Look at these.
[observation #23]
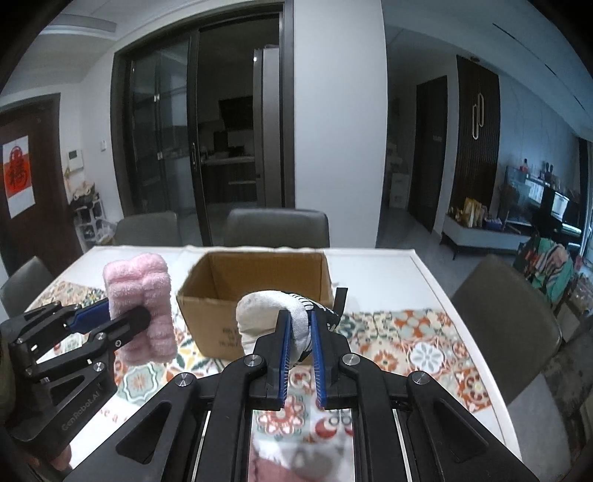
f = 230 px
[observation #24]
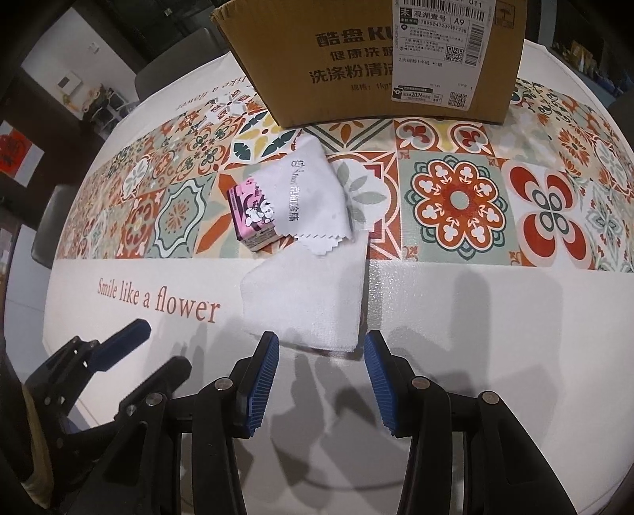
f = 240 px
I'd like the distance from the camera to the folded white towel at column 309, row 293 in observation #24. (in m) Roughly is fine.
Around 0.15 metres.
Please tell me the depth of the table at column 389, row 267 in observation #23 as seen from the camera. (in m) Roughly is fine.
Maybe 0.65 metres.
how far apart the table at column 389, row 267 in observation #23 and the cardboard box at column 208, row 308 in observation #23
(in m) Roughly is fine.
About 0.53 metres apart.
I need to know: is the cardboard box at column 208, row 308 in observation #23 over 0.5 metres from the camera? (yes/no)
no
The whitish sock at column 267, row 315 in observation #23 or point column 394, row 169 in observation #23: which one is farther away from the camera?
The more distant is point column 394, row 169 in observation #23.
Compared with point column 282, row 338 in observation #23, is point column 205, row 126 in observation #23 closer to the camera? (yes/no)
no
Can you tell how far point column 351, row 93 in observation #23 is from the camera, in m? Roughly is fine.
1.13 metres from the camera.
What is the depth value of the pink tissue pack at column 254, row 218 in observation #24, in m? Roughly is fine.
The camera is 0.16 metres from the pink tissue pack at column 254, row 218 in observation #24.
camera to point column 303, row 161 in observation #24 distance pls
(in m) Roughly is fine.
Depth: 0.16 metres.
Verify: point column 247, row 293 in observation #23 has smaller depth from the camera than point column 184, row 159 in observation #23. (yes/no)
yes
